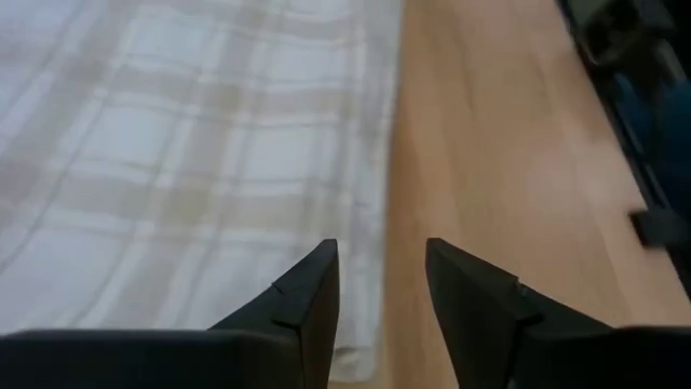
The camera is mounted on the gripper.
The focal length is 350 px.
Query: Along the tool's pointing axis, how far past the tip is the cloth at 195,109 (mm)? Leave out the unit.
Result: 117
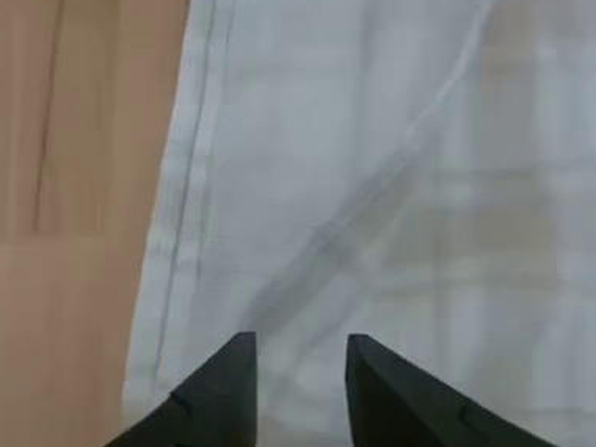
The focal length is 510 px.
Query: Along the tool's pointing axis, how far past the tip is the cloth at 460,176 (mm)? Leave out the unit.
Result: 66
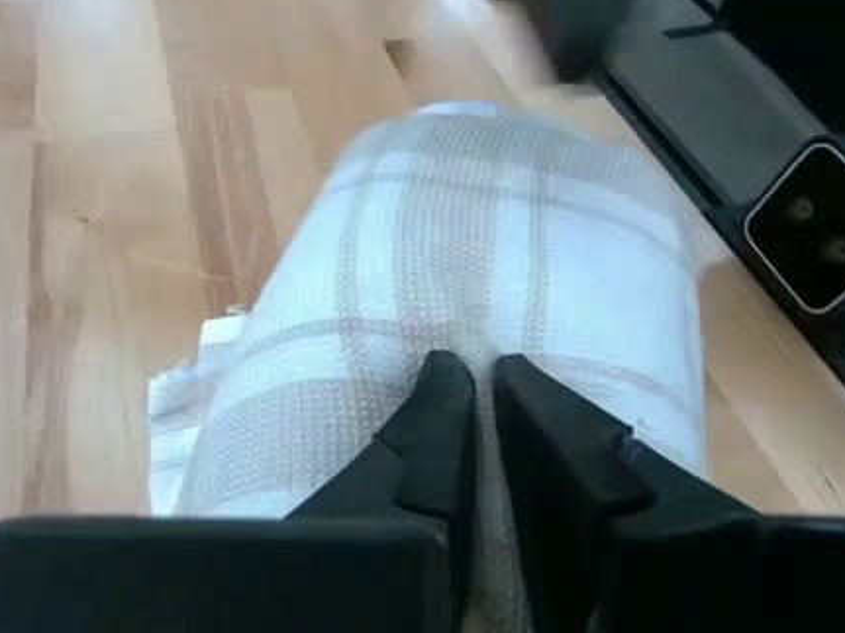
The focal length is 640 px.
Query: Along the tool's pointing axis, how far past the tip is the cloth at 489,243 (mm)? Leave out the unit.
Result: 18
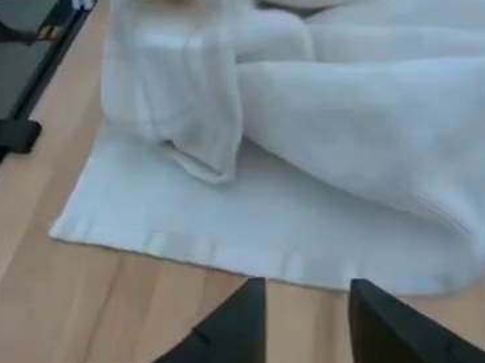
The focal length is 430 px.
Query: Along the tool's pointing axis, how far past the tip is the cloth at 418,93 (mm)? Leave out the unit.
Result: 91
